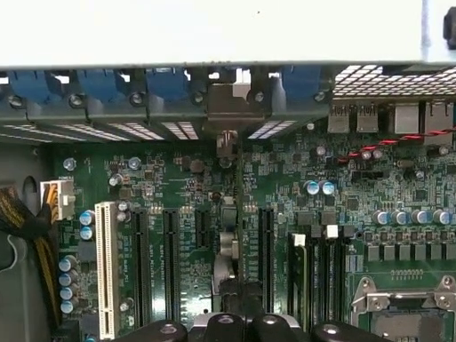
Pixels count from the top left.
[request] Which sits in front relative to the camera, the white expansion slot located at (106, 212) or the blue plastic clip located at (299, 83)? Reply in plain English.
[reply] Measured from the camera, the closer of the white expansion slot located at (106, 212) and the blue plastic clip located at (299, 83) is the blue plastic clip.
